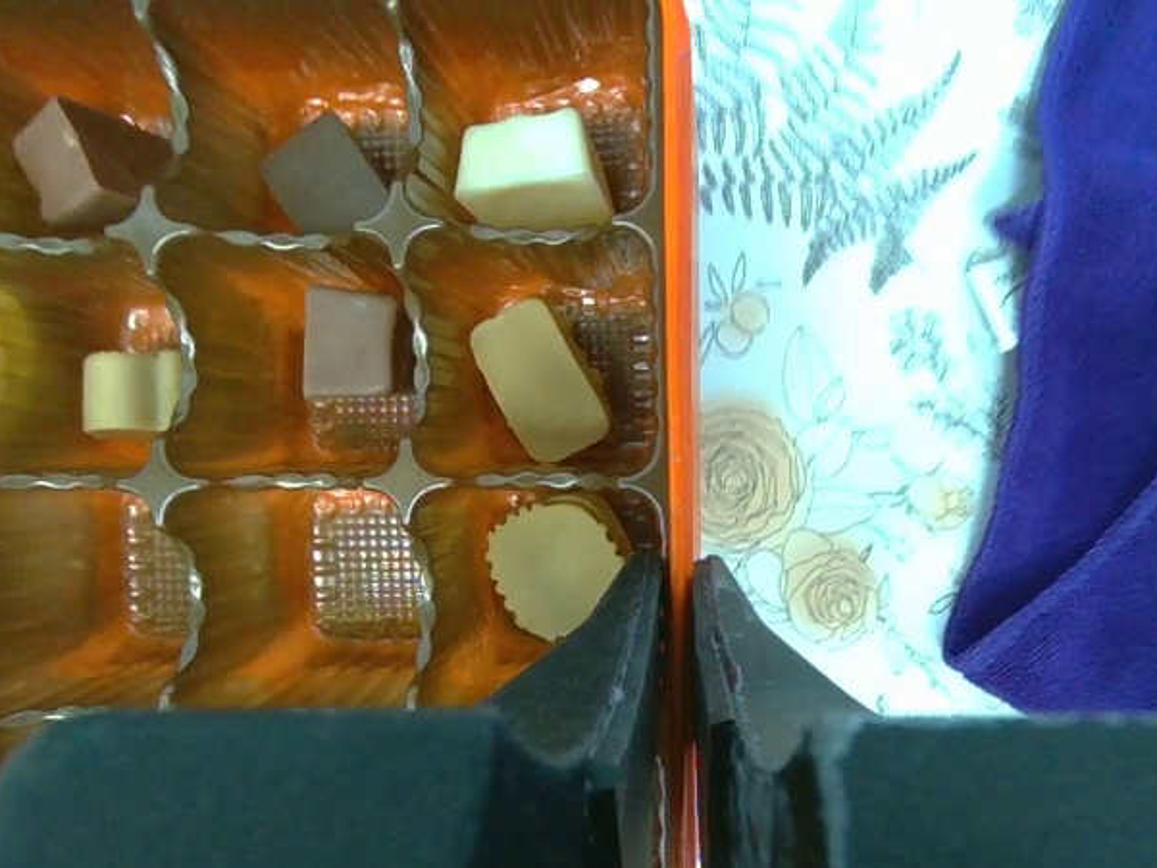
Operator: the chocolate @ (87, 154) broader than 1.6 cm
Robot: yes
